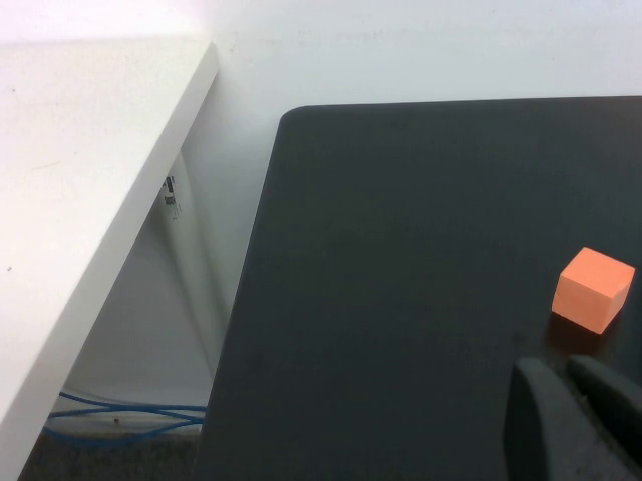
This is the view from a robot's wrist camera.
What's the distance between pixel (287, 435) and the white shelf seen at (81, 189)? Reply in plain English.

The 3D distance between pixel (287, 435) and the white shelf seen at (81, 189) comes to 22.2 cm.

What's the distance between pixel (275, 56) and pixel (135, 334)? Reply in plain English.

The 3D distance between pixel (275, 56) and pixel (135, 334) comes to 45.9 cm.

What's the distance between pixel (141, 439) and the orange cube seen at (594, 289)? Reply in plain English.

The 3D distance between pixel (141, 439) and the orange cube seen at (594, 289) comes to 88.4 cm.

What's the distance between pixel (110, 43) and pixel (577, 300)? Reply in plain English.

The 3D distance between pixel (110, 43) and pixel (577, 300) comes to 48.8 cm.

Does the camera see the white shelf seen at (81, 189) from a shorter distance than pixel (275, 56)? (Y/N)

Y

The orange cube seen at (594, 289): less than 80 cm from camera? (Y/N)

Y

